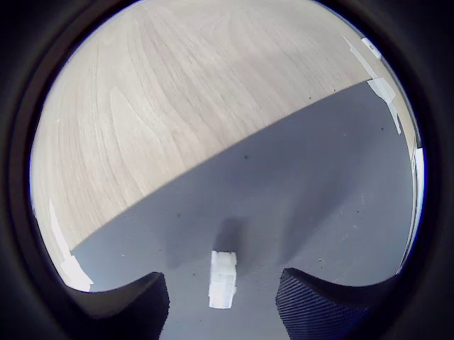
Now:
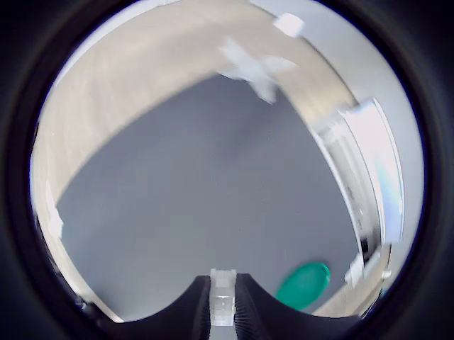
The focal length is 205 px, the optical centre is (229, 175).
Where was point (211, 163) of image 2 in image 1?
[380, 211]
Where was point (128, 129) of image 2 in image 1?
[287, 142]
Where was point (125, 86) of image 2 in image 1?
[251, 50]
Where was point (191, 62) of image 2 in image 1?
[343, 60]
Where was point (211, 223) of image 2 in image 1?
[361, 274]
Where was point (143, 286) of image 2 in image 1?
out of view
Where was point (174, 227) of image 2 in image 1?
hidden
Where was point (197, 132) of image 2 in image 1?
[376, 169]
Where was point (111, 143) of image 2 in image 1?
[243, 167]
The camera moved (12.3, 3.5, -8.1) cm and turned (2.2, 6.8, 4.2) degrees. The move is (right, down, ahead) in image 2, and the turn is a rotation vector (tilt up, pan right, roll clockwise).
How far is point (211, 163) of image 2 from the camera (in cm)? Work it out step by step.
Same point in image 1: (380, 211)
Lens distortion: too large to triangulate
Depth by eye ~ 19.3 cm
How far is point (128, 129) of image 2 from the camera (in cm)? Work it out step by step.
Same point in image 1: (287, 142)
Lens distortion: too large to triangulate
Depth by eye ~ 18.2 cm
